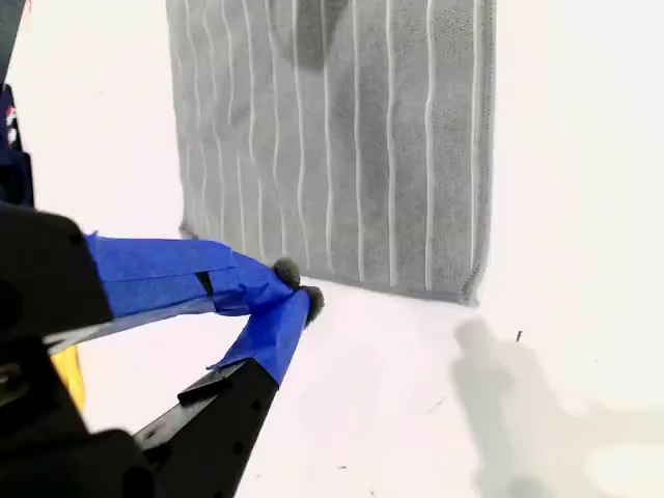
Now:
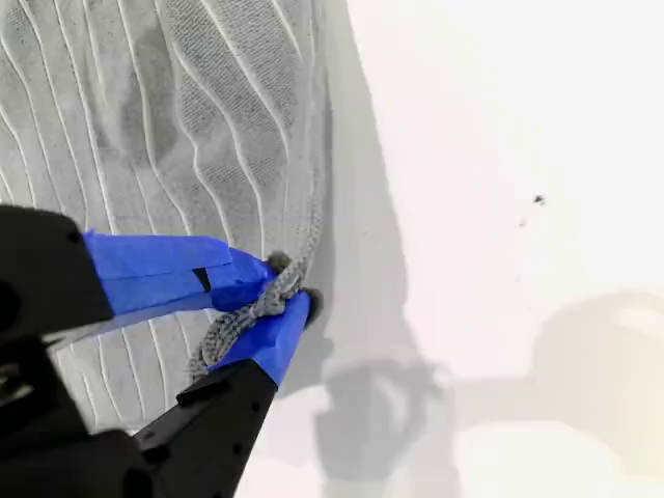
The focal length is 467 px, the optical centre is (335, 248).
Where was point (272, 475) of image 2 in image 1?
[611, 337]
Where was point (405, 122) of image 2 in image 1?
out of view
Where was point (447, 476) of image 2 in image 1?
out of view
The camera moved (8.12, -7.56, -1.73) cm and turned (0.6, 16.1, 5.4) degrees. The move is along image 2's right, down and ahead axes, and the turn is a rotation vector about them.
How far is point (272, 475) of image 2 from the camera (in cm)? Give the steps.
Same point in image 1: (611, 337)
Lens distortion: small
With the camera's turn undone = (611, 337) rotated by (-0.6, -16.1, -5.4) degrees = (462, 314)
Shift in x = 462 − 272 = 190 px
Pixels from centre = 462 − 335 = 127 px
Depth = (focal length × move right − pixels from centre × move ahead) / shift = (467 × 8.12 − 127 × (-1.73)) / 190 = (3792.04 − (-219.71)) / 190 = 4011.75 / 190 = 21.1 cm
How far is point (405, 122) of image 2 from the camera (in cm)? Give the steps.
Same point in image 1: out of view, so can't triangulate
Depth by eye ≈ 16.5 cm
